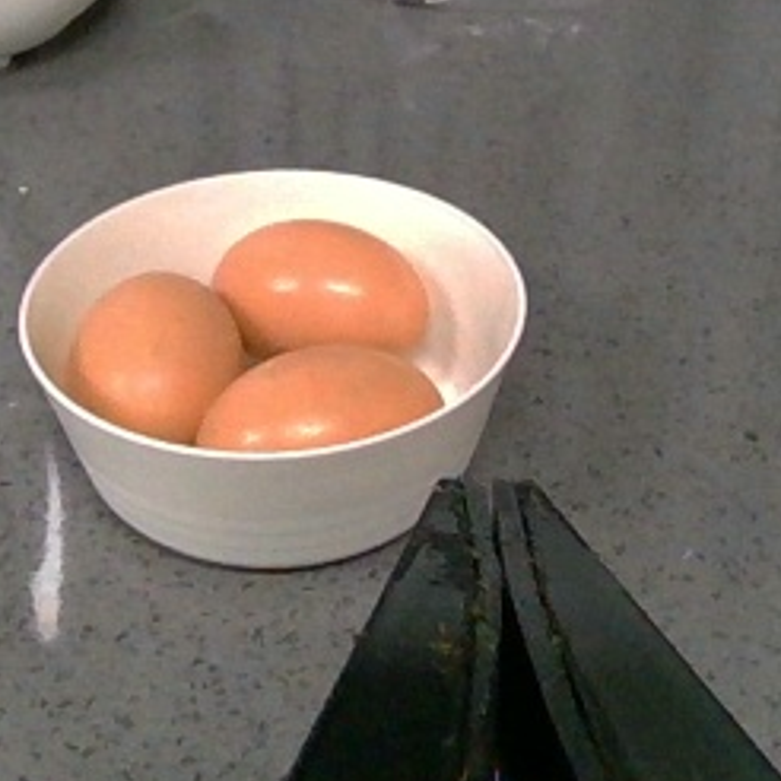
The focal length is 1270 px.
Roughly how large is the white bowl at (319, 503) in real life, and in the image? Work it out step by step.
Physical size ≈ 11.1 cm
Edge pixels: (33, 369), (503, 369)
Apparent size = 503 - 33 = 470 px
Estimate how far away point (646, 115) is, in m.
0.495
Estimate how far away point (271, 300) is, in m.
0.322
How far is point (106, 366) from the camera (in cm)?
29.5
